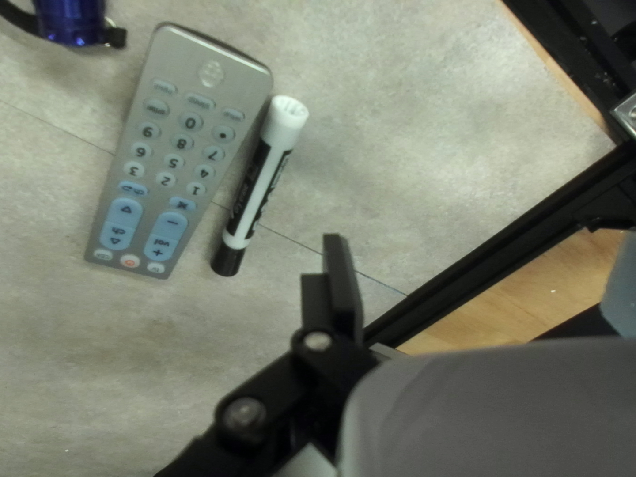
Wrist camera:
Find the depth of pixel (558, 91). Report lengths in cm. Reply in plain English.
Close to 24.1 centimeters.
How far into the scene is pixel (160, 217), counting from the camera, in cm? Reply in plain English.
Roughly 24.4 centimeters from the viewpoint.
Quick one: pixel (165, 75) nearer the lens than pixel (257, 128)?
Yes
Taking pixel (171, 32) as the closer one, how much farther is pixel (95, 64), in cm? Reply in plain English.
Pixel (95, 64) sits 3.3 centimeters further back.
